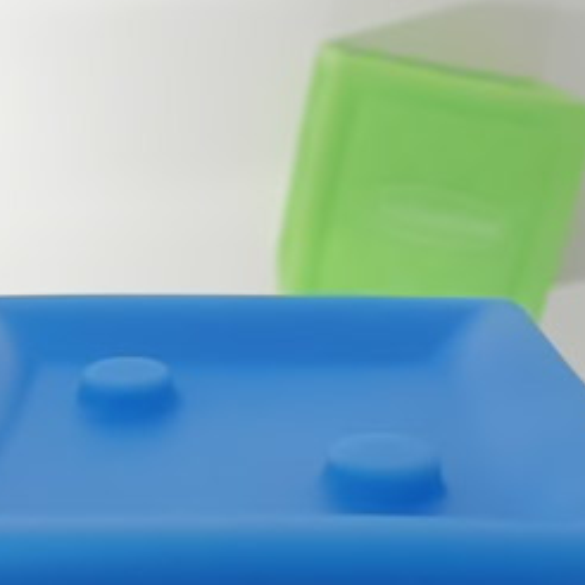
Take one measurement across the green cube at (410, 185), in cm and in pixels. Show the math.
Actual size ≈ 5.6 cm
Edges: (298, 164), (569, 215)
Apparent size = √((569 - 298)² + (215 - 164)²) = 276 px
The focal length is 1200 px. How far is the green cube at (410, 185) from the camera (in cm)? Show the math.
Distance from the camera = focal length × actual size / apparent size = 1200 × 5.6 / 276 = 24.3 cm
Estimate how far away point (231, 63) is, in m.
0.29
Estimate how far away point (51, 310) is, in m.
0.10
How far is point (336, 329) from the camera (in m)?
0.10
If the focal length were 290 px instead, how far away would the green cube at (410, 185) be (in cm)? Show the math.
Distance from the camera = focal length × actual size / apparent size = 290 × 5.6 / 276 = 5.9 cm
